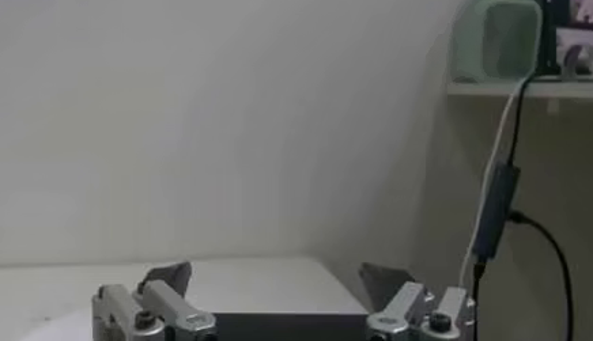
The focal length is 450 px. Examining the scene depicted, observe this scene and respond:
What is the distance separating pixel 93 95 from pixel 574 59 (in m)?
0.725

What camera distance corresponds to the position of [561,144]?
0.802 metres

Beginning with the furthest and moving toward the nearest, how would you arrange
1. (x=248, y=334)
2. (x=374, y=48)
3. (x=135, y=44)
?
(x=374, y=48) → (x=135, y=44) → (x=248, y=334)

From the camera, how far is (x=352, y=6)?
2.161 feet

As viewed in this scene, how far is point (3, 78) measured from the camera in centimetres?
54.3

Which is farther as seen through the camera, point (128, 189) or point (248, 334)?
point (128, 189)

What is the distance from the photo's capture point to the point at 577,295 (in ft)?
2.915

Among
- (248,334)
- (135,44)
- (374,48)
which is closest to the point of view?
(248,334)

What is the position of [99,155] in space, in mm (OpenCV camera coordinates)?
(-275, -21, 598)

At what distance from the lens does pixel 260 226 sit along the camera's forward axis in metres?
0.687

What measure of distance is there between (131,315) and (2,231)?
1.840 ft

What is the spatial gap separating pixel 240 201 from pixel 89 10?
1.105ft

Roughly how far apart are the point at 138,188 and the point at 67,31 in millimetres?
229

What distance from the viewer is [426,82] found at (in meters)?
0.718

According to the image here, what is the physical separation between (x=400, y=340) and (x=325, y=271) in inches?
21.47

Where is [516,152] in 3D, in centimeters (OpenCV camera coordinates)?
(36.8, -3.0, 78.5)

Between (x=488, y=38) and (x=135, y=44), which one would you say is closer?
(x=135, y=44)

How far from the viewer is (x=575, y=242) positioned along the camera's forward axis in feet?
2.824

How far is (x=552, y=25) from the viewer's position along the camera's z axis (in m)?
0.718

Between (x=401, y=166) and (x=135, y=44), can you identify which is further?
(x=401, y=166)

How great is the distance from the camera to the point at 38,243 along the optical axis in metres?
0.597

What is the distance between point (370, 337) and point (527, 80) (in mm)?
660

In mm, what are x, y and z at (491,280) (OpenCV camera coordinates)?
(349, 198, 836)
